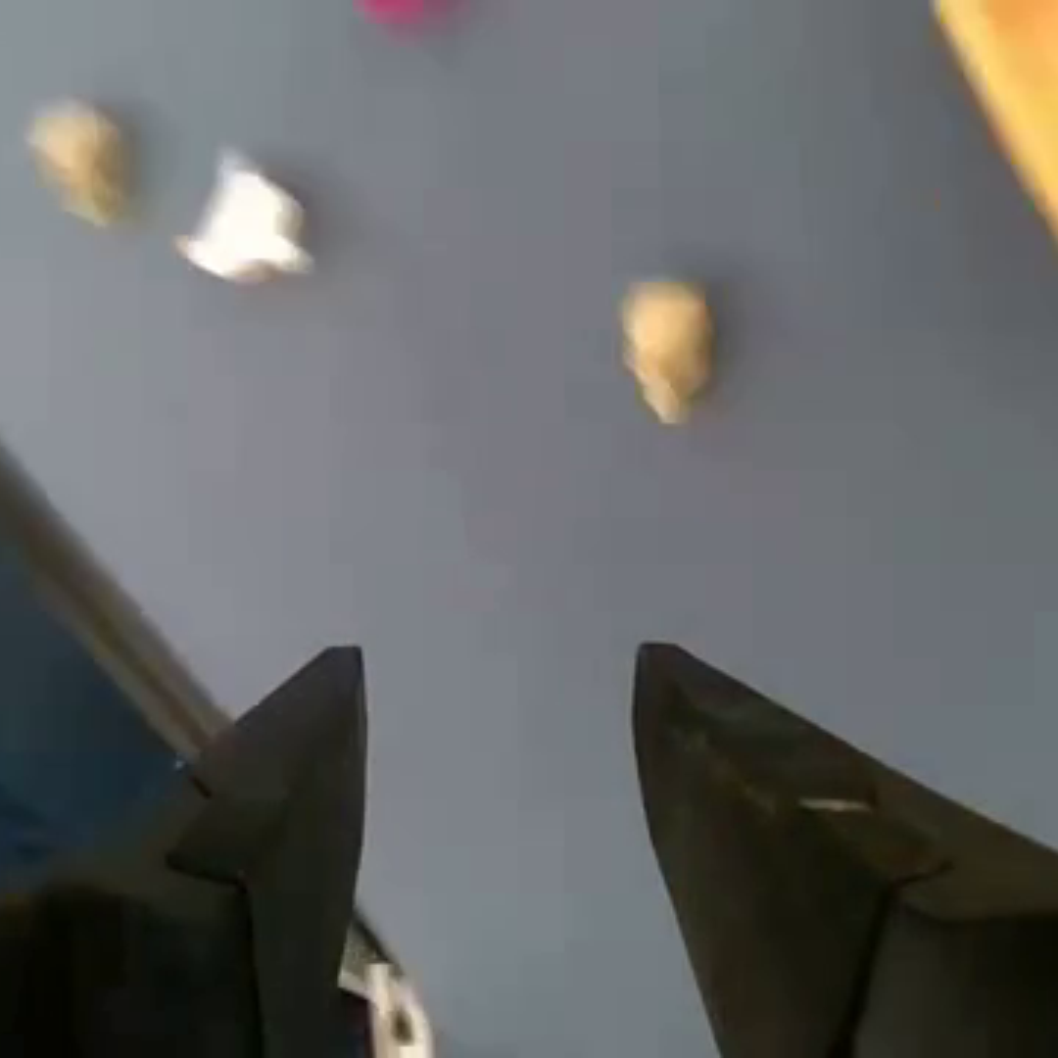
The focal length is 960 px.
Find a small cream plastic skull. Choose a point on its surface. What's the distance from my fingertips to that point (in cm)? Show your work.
Where the fingertips would meet: pixel (510, 692), depth ~ 10.9 cm
Small cream plastic skull: pixel (668, 310), depth ~ 17.3 cm
Forward = object depth - fingertip depth = 17.3 - 10.9 = 6.4 cm
Right of the fingertips ~ 3.5 cm
Down from the fingertips ~ -5.8 cm
Distance = sqrt(forward**2 + right**2 + down**2) = sqrt(6.4**2 + 3.5**2 + (-5.8)**2) = 9.3 cm
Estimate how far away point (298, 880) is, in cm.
6.1
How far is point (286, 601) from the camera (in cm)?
24.6
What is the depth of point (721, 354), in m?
0.179
